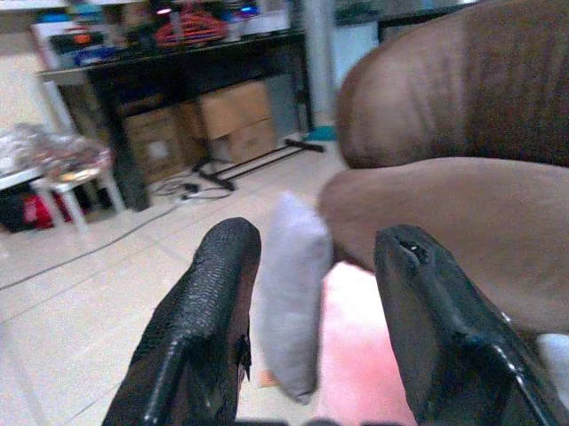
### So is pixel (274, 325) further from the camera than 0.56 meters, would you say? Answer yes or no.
Yes.

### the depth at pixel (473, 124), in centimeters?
87.2 centimeters.

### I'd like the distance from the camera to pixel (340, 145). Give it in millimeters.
925 millimeters.

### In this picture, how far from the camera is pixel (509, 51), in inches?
32.0 inches.

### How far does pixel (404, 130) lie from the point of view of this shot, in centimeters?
88.9 centimeters.

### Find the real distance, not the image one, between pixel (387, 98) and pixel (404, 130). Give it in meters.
0.088 meters.

